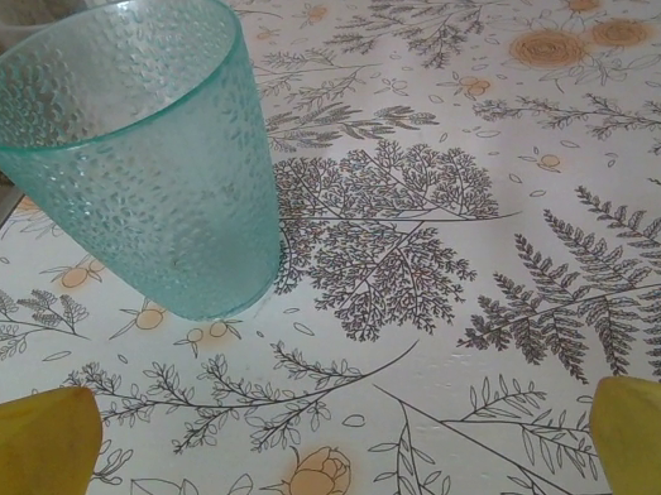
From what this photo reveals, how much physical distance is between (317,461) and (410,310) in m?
0.061

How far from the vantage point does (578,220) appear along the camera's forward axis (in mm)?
194

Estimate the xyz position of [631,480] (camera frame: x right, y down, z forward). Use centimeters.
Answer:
(5.1, 4.0, 8.4)

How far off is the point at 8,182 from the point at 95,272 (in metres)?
0.190

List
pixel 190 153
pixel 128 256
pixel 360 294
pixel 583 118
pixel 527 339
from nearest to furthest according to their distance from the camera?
pixel 190 153 < pixel 128 256 < pixel 527 339 < pixel 360 294 < pixel 583 118

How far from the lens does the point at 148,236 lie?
13.7 centimetres

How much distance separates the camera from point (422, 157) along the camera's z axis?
23.0cm

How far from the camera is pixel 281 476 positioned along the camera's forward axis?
0.152 m

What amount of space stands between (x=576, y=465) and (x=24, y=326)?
0.209 metres

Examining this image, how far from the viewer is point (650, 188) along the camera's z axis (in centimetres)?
19.7

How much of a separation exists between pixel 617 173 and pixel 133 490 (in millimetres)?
218

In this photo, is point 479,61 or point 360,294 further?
point 479,61

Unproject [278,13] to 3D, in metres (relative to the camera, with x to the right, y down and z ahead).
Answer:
(-0.037, -0.169, 0.348)

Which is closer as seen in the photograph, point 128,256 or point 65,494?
point 65,494

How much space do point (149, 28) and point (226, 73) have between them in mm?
57

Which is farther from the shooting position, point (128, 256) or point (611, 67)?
point (611, 67)

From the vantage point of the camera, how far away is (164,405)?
17.3 centimetres

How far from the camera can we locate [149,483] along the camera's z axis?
158 millimetres

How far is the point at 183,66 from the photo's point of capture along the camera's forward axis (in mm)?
166

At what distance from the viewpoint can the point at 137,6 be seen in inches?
6.11

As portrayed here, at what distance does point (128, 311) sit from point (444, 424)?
13.0cm

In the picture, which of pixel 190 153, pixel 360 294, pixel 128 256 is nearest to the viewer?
pixel 190 153

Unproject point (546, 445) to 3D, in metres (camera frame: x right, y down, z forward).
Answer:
(0.064, 0.058, 0.146)
